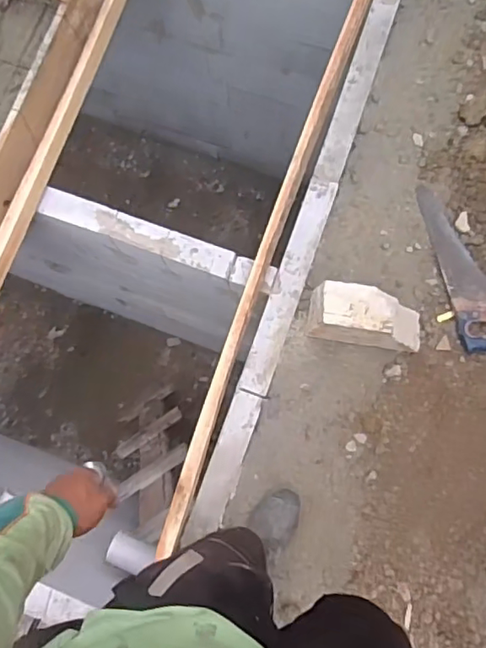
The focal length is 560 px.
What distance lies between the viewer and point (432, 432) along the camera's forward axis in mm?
1297

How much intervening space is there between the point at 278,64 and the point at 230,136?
0.657 metres

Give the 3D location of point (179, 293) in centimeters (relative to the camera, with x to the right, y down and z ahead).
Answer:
(-24.9, -11.9, 219.7)

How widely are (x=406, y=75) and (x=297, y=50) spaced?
0.537 metres

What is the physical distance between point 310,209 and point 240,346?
1.301 ft

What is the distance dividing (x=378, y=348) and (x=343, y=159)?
1.626ft

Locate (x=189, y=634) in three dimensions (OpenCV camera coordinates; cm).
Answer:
(-4.4, 25.6, 46.4)

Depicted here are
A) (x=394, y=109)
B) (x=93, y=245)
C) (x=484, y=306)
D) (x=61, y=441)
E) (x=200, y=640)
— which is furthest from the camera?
(x=61, y=441)

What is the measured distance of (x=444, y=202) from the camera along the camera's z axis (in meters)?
1.435

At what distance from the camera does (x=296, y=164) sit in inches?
55.03

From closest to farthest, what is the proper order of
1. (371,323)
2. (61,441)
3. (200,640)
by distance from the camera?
(200,640) → (371,323) → (61,441)

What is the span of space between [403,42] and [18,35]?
1.014 metres

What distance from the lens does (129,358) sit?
8.902 ft

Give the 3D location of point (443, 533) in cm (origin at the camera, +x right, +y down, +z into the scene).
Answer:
(44.0, 46.1, 123.4)

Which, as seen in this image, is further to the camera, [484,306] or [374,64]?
[374,64]

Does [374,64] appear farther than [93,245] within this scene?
No

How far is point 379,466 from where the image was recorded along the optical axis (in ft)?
4.280

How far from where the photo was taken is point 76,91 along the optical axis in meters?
1.458

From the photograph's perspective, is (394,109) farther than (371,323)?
Yes

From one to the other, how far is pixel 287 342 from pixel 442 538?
0.557 m

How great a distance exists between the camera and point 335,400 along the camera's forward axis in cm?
135.0

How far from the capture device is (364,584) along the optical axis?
4.096ft

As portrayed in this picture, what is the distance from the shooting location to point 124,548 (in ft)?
4.727
